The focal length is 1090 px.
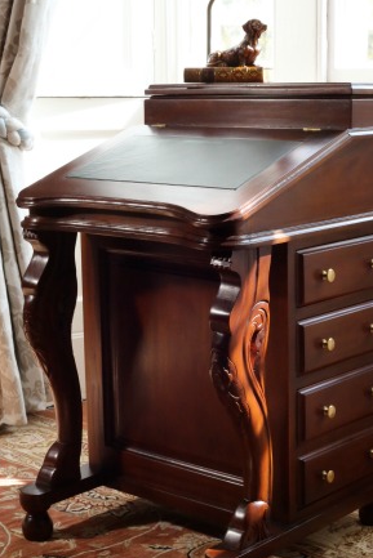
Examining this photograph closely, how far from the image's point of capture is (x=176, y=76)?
4.75 metres

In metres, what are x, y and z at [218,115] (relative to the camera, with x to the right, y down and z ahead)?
(0.09, -0.47, 3.09)

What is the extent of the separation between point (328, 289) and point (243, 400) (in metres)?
0.43

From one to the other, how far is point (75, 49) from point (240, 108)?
1681 millimetres

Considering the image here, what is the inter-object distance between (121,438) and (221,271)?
87 cm

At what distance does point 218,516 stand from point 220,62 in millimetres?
1315

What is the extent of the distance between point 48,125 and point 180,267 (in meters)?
1.66

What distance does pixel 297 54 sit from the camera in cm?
417

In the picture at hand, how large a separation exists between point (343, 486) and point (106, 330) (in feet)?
2.72

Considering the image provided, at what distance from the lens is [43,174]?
451cm

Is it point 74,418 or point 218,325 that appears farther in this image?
point 74,418

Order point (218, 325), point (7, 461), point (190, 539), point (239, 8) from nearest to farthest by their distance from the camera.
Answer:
point (218, 325), point (190, 539), point (7, 461), point (239, 8)

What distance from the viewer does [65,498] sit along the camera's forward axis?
323 cm

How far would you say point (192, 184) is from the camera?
9.09ft

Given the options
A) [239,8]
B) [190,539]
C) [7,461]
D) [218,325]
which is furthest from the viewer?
[239,8]

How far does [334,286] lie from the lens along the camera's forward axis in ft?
9.65

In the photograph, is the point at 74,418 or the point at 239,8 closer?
the point at 74,418

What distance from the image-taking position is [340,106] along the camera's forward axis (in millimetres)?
2868

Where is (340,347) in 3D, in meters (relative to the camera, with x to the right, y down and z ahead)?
(0.42, 0.19, 2.99)

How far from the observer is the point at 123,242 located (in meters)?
3.15

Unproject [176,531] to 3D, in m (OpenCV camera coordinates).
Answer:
(-0.03, 0.74, 3.22)

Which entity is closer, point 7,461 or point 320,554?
point 320,554

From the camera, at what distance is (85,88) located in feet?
14.9
